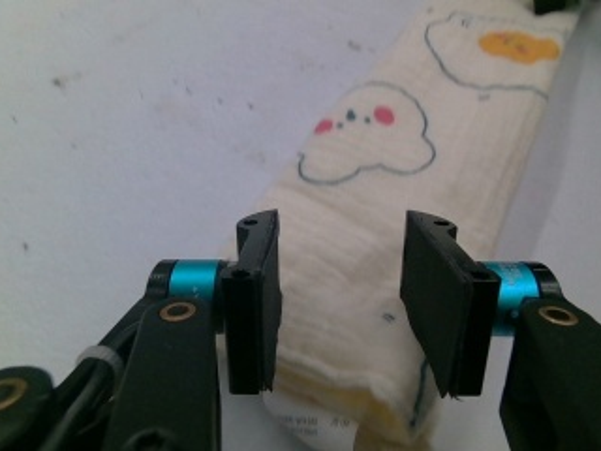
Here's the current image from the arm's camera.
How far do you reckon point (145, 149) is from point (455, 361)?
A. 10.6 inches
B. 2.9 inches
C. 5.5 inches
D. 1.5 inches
C
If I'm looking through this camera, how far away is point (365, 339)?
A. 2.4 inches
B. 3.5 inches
B
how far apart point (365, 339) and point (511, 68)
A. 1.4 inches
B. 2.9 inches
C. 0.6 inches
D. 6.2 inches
D
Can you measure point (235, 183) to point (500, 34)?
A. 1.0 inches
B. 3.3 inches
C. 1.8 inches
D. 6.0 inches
D
